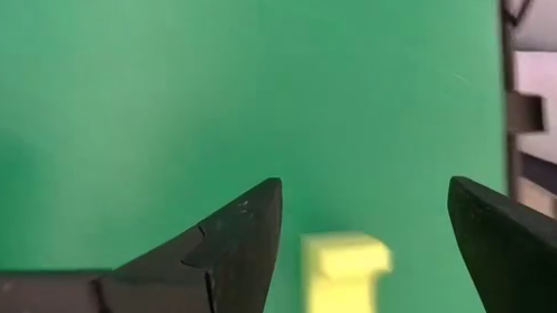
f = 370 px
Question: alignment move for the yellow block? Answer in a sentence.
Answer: It needs 0 inches left and 2 inches down.

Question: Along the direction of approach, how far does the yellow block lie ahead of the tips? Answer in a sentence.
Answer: That'd be 1 inch.

